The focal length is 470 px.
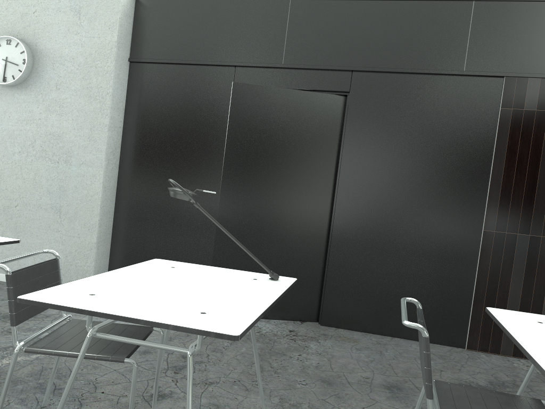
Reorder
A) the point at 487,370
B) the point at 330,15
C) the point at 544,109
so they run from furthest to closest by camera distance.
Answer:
the point at 330,15 > the point at 544,109 > the point at 487,370

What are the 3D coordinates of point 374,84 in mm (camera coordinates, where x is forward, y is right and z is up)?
(3583, 774, 911)

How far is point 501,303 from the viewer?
3.39 m

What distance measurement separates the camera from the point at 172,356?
280 centimetres

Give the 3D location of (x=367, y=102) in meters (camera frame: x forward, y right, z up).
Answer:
(3.59, 0.72, 0.78)

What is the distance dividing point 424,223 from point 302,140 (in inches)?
43.8

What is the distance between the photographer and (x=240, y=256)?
12.0 feet

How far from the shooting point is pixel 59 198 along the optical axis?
395 centimetres

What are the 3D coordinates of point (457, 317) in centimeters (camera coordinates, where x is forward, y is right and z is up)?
(348, 137, -83)

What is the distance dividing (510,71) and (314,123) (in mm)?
1438

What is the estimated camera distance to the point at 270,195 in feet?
12.0

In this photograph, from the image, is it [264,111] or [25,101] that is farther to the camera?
[25,101]

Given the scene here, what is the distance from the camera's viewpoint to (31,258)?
13.2 feet

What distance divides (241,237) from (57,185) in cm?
164

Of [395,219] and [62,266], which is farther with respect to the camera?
[62,266]

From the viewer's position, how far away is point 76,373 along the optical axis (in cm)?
149

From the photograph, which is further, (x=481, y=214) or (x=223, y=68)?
(x=223, y=68)

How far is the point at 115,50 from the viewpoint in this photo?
3839mm

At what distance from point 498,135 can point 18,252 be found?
13.0ft

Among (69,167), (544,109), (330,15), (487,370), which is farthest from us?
(69,167)

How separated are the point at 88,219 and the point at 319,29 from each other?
241 centimetres

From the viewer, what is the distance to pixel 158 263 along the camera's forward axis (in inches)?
84.5

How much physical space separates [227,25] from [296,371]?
107 inches
